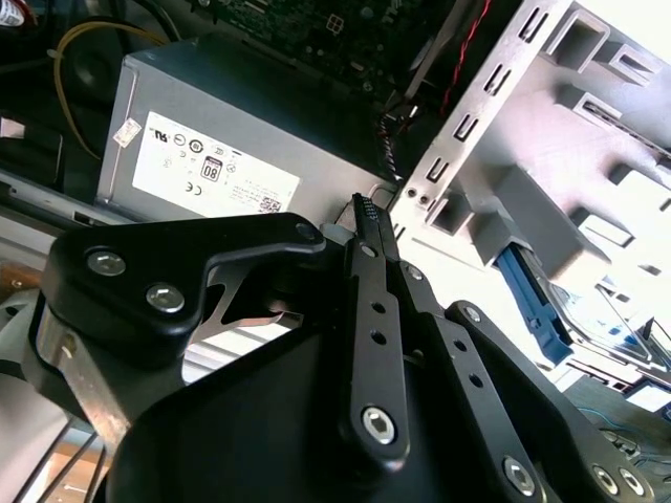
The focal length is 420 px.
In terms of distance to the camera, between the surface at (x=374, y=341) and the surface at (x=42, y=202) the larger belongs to the surface at (x=42, y=202).
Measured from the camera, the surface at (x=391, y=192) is 20.9 cm away.
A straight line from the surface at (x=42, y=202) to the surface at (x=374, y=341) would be 20.4 cm long.
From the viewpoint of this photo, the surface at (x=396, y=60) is 30.3 cm away.
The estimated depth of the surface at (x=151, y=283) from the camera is 7.4 cm.
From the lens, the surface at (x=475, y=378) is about 8.3 cm away.
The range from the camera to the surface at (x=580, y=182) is 36.0 cm.
